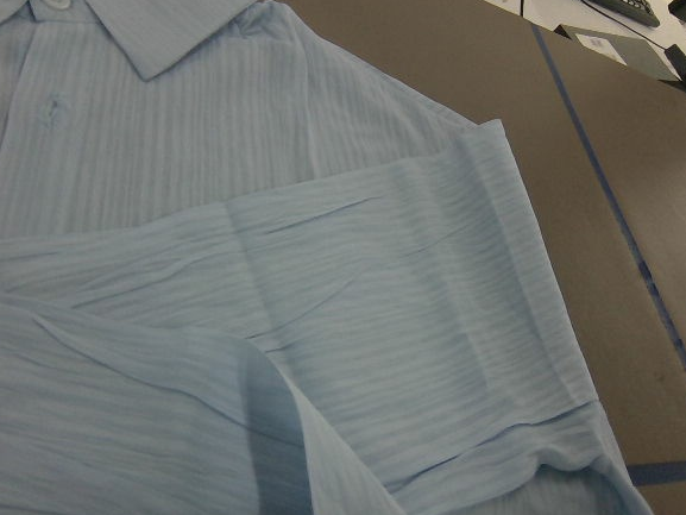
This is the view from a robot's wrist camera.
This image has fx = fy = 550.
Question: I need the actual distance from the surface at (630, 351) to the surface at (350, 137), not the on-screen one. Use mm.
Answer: 205 mm

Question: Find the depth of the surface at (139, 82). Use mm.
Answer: 249 mm

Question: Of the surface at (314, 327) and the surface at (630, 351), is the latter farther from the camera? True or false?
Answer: true

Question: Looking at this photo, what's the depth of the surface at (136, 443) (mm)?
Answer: 167 mm

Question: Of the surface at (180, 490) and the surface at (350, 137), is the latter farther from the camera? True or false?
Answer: true

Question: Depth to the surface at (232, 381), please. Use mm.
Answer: 192 mm

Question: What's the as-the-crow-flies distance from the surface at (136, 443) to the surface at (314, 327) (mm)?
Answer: 81 mm

